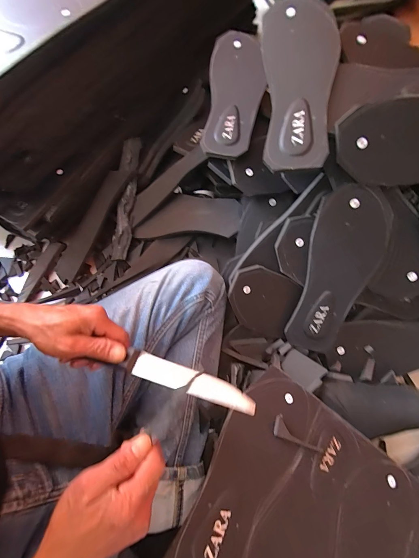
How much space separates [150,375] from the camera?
0.306 metres

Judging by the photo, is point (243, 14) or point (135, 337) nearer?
point (135, 337)

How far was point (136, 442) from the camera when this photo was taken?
261mm

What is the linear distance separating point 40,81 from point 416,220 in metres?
0.580

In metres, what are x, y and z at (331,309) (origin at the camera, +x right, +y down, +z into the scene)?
(0.188, 0.047, 0.429)

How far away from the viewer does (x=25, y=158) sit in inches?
18.61

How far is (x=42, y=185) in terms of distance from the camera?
532 mm

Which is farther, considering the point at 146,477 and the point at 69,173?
the point at 69,173

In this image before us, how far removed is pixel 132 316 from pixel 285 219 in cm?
26.9

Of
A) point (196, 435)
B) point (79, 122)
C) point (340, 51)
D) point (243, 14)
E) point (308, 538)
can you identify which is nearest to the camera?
point (308, 538)

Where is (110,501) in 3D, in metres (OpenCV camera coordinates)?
(-0.083, 0.188, 0.233)

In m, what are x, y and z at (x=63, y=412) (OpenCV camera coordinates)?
(-0.191, 0.173, 0.361)

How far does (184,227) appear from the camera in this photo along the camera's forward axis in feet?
1.766

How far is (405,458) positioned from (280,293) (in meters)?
0.319

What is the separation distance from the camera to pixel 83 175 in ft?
1.817

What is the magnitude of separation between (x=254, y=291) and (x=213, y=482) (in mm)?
257

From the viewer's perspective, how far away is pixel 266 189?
45.5 centimetres

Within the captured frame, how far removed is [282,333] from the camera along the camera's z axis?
46.8cm

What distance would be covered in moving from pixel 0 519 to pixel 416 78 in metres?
0.688

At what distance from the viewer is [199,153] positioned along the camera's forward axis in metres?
0.522

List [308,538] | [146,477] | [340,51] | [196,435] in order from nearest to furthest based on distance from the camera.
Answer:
[146,477] → [308,538] → [340,51] → [196,435]

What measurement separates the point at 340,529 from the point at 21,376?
1.491 ft

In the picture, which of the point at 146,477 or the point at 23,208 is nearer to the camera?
the point at 146,477
